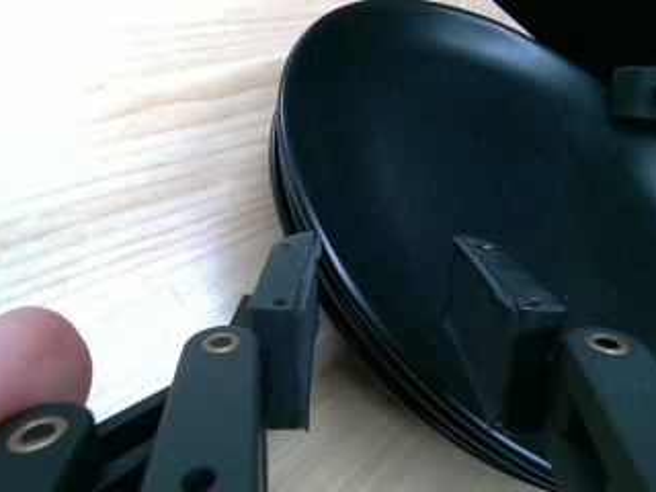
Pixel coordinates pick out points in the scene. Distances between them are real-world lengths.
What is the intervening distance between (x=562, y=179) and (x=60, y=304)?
0.218 meters

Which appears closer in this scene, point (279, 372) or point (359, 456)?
point (279, 372)

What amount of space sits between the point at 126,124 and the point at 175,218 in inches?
1.76

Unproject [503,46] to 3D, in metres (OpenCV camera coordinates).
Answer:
(0.090, -0.102, 0.223)

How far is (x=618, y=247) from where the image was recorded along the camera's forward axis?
0.666 feet

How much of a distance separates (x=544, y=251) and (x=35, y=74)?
0.214 meters

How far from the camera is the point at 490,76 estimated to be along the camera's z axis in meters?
0.223

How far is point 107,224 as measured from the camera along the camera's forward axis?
0.145 metres

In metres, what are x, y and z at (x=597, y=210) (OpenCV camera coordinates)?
(0.132, -0.018, 0.212)

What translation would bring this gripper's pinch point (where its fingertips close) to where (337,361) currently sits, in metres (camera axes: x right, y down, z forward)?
(-0.011, 0.030, 0.033)

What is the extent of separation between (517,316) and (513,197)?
0.485 ft

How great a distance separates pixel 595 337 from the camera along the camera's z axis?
0.068 meters

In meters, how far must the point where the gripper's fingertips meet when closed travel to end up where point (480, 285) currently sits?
0.032

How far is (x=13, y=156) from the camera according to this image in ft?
0.479

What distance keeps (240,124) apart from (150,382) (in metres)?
0.111

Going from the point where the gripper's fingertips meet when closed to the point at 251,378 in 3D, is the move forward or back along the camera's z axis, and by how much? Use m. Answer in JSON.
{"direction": "back", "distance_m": 0.051}

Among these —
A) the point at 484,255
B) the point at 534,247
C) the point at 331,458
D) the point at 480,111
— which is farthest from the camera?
the point at 480,111

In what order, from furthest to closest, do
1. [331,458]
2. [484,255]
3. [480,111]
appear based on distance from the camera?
[480,111], [331,458], [484,255]

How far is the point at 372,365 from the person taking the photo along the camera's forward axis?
0.109m

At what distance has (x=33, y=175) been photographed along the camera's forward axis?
145mm

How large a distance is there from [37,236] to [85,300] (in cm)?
2.5

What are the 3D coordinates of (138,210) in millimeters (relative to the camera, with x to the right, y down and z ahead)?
(-63, -12, 151)

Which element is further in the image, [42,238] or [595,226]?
[595,226]

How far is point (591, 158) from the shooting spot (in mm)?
222

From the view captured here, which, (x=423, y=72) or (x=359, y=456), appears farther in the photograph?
(x=423, y=72)

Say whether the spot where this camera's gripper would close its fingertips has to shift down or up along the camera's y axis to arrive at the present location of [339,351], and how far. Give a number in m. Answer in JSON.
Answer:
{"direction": "down", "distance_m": 0.027}

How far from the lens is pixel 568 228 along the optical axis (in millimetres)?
204
